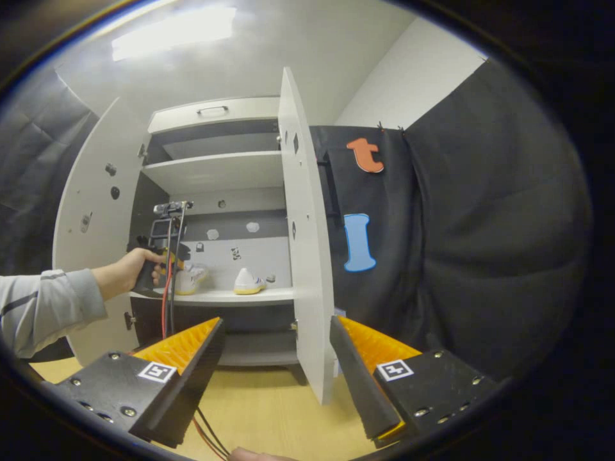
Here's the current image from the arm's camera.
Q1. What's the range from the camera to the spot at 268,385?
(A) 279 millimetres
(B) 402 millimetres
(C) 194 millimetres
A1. (B)

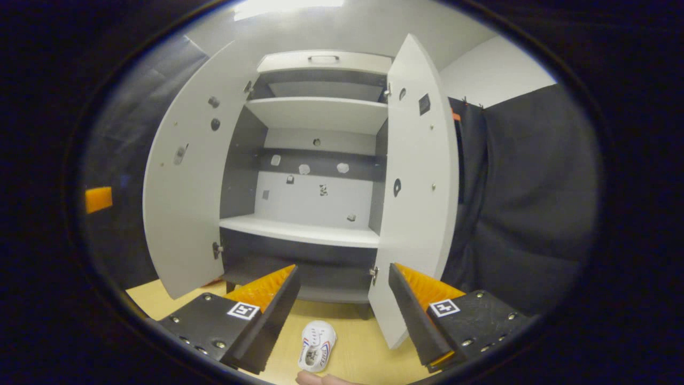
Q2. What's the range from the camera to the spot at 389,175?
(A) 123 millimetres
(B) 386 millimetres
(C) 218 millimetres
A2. (B)

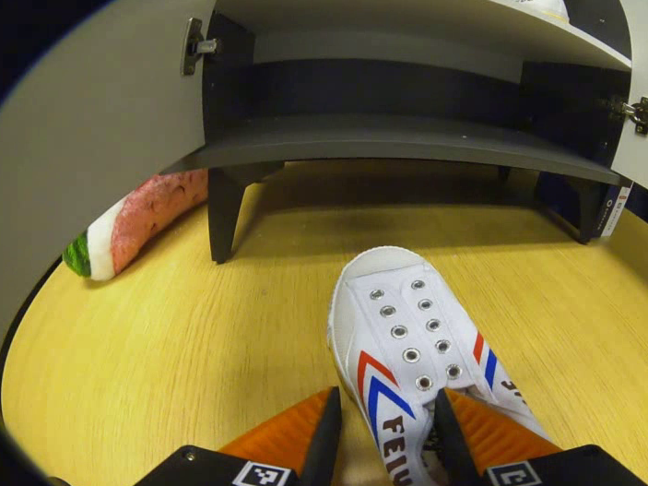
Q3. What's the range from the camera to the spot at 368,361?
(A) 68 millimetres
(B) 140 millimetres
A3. (B)

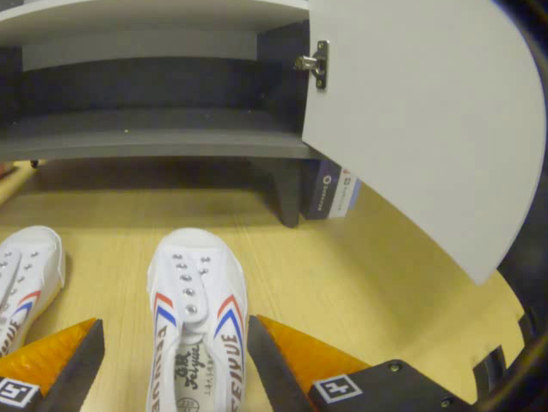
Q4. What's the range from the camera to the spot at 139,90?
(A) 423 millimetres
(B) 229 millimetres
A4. (A)

